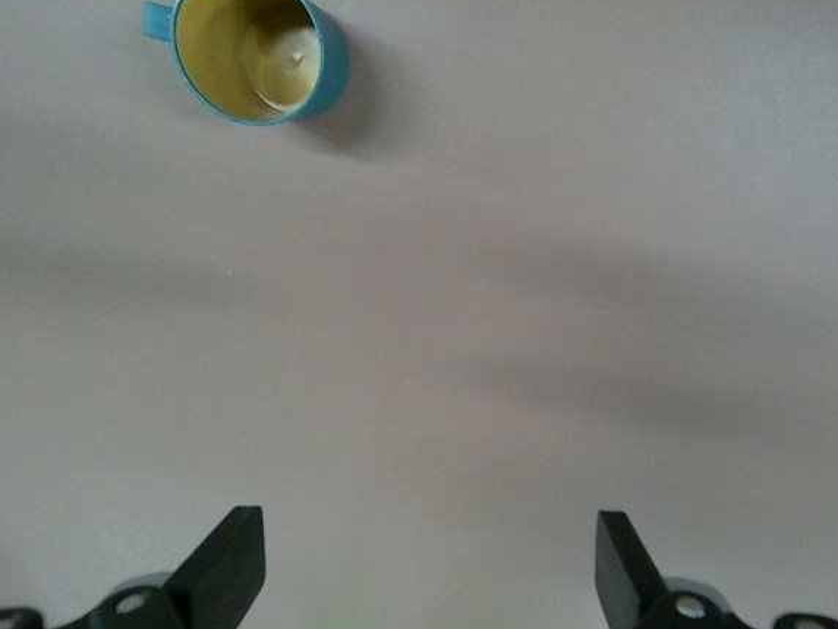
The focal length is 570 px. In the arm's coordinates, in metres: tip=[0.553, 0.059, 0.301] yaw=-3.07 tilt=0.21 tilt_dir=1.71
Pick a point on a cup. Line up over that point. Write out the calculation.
Cup: at (258, 50)
Going straight down, the gripper lands at: (448, 269)
Error right in the picture ≈ -0.130 m
Error up in the picture ≈ 0.162 m
Picture right, in the arm's axes = (cos(yaw), sin(yaw)) = (cos(-3.07), sin(-3.07)) = (-0.997, -0.072)
Picture up, in the arm's axes = (-sin(yaw), cos(yaw)) = (0.072, -0.997)
Move = error right × picture right + error up × picture up = -0.130 × (-0.997, -0.072) + 0.162 × (0.072, -0.997) = (0.141, -0.152) m
New position = tip + move = (0.553, 0.059) + (0.141, -0.152) = (0.694, -0.093) m
Distance to move = √(0.141² + (-0.152)²) = 0.207 m
Lined up before moving (within 0.02 m)? 0.207 ≥ 0.02, so no
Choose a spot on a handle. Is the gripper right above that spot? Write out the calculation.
Handle: at (157, 13)
Going straight down, the gripper lands at: (448, 269)
Error right in the picture ≈ -0.157 m
Error up in the picture ≈ 0.171 m
Picture right, in the arm's axes = (cos(yaw), sin(yaw)) = (cos(-3.07), sin(-3.07)) = (-0.997, -0.072)
Picture up, in the arm's axes = (-sin(yaw), cos(yaw)) = (0.072, -0.997)
Move = error right × picture right + error up × picture up = -0.157 × (-0.997, -0.072) + 0.171 × (0.072, -0.997) = (0.169, -0.159) m
New position = tip + move = (0.553, 0.059) + (0.169, -0.159) = (0.722, -0.100) m
Distance to move = √(0.169² + (-0.159)²) = 0.232 m
Lined up (within 0.02 m)? 0.232 ≥ 0.02, so no
